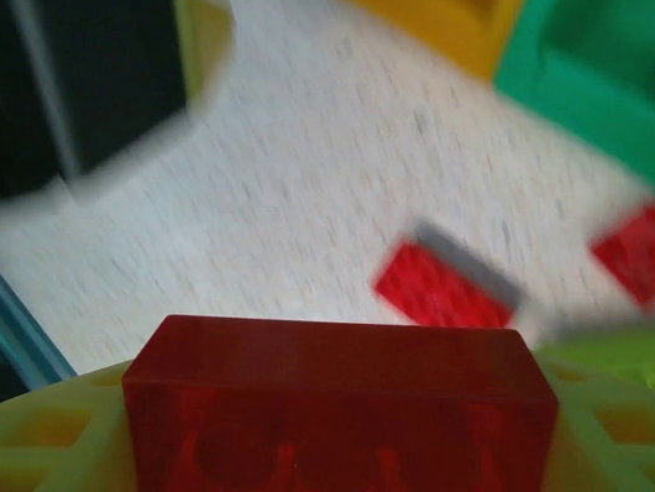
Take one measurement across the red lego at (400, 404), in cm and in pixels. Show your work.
True size ≈ 5.9 cm
Edges: (125, 404), (556, 404)
Size in pixels = 556 - 125 = 431 px
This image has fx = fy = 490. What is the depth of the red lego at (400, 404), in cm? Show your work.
Depth = focal length × true size / size in pixels = 490 × 5.9 / 431 = 6.7 cm
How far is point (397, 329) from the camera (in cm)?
7.7
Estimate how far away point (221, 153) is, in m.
0.314
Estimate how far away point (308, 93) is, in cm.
28.9
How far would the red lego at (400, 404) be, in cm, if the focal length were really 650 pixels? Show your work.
Depth = focal length × true size / size in pixels = 650 × 5.9 / 431 = 8.9 cm
